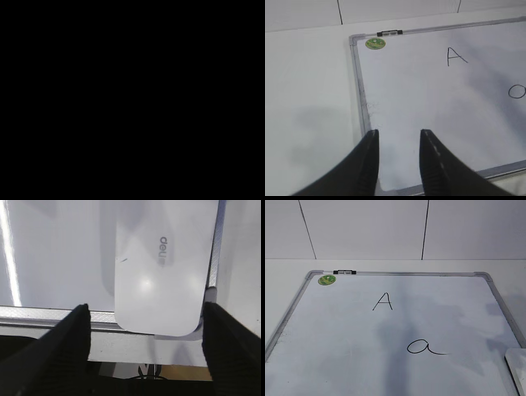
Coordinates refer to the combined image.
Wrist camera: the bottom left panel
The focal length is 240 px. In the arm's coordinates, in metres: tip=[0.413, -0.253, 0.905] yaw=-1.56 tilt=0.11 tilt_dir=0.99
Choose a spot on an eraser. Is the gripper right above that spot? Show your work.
Eraser: at (166, 252)
Spot straight below the gripper: (149, 282)
Error right in the image: about 0.010 m
Error up in the image: about 0.020 m
Image right, in the arm's axes = (cos(yaw), sin(yaw)) = (cos(-1.56), sin(-1.56)) = (0.011, -1.000)
Image up, in the arm's axes = (-sin(yaw), cos(yaw)) = (1.000, 0.011)
Move = error right * image right + error up * image up = 0.010 * (0.011, -1.000) + 0.020 * (1.000, 0.011) = (0.020, -0.010) m
Goal = tip + move = (0.413, -0.253) + (0.020, -0.010) = (0.433, -0.263) m
Distance to move = sqrt(0.020^2 + (-0.010)^2) = 0.022 m
Lined up (within 0.02 m)? 0.022 >= 0.02, so no
